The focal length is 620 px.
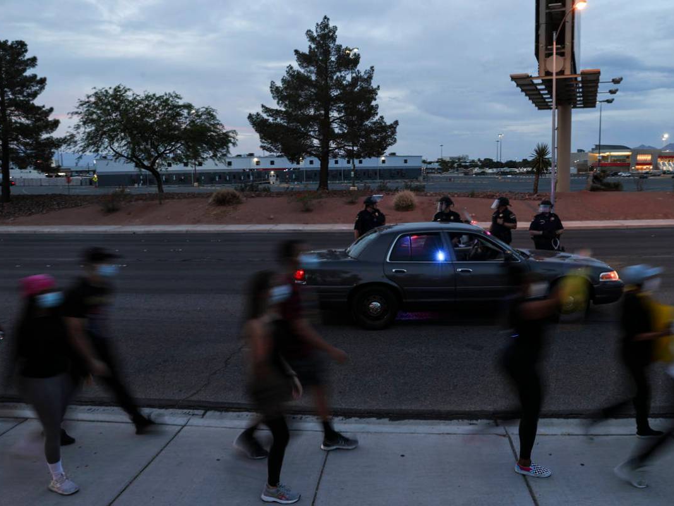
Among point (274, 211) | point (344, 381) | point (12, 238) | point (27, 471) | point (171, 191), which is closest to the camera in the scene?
point (27, 471)

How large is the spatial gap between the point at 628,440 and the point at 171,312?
7.40 metres

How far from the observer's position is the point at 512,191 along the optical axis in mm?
40861

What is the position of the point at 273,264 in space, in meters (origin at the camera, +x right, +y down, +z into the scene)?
(-1.62, 0.30, 15.77)

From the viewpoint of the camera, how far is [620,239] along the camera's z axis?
69.0 ft

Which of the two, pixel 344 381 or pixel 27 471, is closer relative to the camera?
pixel 27 471

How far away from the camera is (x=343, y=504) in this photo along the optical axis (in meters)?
4.12

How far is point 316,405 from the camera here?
527 cm

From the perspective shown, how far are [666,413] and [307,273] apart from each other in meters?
4.59

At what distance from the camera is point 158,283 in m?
13.3

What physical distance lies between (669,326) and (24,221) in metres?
34.0

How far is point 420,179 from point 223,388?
228 feet

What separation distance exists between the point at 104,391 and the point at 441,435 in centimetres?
356

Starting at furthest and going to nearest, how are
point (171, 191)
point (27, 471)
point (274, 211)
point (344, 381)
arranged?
point (171, 191) > point (274, 211) > point (344, 381) > point (27, 471)

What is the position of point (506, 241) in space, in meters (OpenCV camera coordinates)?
(3.13, -0.20, 11.42)

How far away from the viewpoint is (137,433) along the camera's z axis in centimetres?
531

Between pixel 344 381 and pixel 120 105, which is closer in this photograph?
pixel 344 381

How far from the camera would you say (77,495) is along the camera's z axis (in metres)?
4.31

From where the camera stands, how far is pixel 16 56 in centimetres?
3453

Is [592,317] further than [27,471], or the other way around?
[592,317]

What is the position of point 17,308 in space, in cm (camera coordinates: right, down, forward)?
(-556, 96, 1085)

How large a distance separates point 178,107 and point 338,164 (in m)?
43.2

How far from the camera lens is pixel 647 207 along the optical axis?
30.0 m
